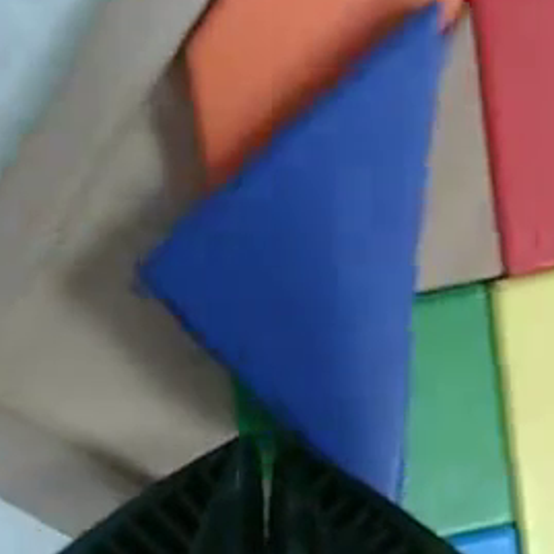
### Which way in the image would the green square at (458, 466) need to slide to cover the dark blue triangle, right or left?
left

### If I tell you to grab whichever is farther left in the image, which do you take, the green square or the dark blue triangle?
the dark blue triangle

